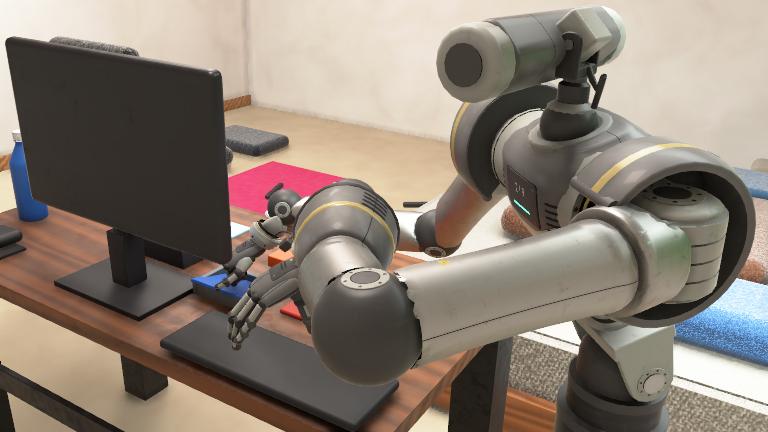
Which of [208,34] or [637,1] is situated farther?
[208,34]

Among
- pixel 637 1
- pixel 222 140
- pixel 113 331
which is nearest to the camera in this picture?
pixel 222 140

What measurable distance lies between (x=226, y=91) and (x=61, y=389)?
155.49 inches

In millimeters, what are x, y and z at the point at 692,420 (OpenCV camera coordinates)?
(830, 550, 1850)

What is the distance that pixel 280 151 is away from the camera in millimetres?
4878

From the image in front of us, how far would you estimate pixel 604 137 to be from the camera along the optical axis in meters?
0.797

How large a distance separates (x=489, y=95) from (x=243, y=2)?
18.156ft

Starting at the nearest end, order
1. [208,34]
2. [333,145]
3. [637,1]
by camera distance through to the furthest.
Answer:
[637,1] → [333,145] → [208,34]

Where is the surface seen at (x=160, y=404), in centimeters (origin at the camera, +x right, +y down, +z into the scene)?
(-73.2, 61.7, 225.0)

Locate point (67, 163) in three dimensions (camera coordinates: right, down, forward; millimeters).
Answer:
(-649, -108, 1409)

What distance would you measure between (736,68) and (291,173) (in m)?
2.762

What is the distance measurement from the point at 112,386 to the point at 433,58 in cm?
350.0

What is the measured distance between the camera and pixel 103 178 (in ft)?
4.464

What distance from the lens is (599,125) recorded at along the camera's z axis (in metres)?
0.830

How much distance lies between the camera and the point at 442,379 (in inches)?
46.79

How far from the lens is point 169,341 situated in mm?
1217

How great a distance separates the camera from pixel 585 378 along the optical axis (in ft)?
3.281

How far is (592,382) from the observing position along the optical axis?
988 mm

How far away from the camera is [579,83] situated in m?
0.813

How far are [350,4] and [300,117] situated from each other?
1.038 m

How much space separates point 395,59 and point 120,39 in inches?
78.37

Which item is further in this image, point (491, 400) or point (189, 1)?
point (189, 1)

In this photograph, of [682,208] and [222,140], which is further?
[222,140]
